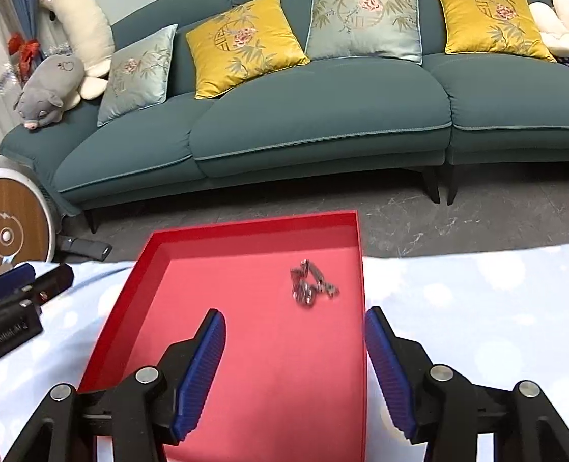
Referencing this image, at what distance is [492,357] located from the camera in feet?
0.644

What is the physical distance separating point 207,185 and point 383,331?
92.1 cm

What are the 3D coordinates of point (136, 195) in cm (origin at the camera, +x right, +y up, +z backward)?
(-51.6, 12.3, -100.3)

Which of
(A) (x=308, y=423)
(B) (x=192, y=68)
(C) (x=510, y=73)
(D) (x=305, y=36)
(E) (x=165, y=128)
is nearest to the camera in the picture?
(A) (x=308, y=423)

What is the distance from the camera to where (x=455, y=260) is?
278 mm

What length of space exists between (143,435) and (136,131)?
3.576 ft

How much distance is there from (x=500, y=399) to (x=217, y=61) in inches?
46.70

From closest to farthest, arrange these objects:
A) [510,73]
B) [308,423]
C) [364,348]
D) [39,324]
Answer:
[39,324] < [308,423] < [364,348] < [510,73]

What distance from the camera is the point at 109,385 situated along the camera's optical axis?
0.798 feet

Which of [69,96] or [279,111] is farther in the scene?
[69,96]

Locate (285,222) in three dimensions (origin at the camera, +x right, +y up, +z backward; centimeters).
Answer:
(0.1, 0.9, -31.8)

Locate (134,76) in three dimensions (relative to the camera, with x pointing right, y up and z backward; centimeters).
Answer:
(-63.4, 64.7, -108.9)

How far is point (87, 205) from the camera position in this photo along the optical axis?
110.0cm

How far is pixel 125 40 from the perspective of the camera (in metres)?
1.284

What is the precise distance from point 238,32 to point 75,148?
844mm

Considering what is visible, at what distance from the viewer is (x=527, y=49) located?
0.677 m

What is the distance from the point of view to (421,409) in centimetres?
6.2

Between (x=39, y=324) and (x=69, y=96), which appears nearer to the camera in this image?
(x=39, y=324)

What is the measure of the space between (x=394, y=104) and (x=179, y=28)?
110.2 centimetres

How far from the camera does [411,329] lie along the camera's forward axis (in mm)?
239

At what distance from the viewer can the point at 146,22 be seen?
1209mm

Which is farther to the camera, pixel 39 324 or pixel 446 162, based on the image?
pixel 446 162

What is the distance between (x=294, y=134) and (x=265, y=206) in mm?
394
